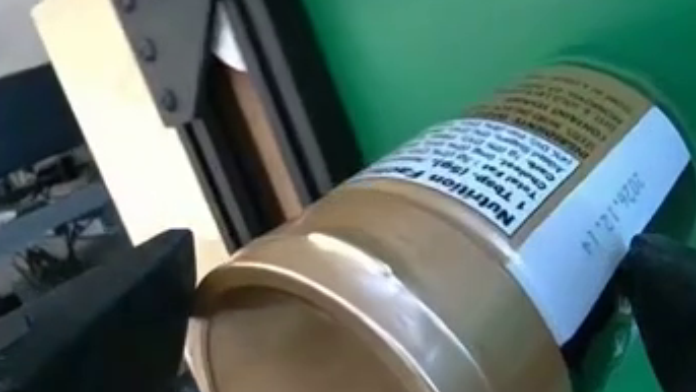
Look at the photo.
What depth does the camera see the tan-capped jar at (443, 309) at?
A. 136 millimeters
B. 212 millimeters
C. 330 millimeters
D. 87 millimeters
D

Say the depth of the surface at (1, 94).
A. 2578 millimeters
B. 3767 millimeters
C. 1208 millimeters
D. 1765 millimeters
D

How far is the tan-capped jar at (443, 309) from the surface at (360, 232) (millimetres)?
16 millimeters.

